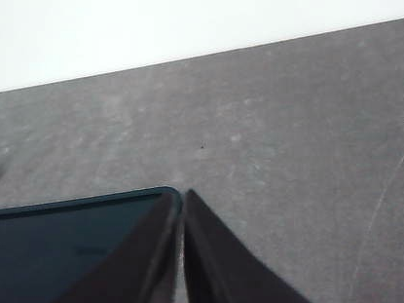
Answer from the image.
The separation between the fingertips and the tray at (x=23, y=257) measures 35 centimeters.
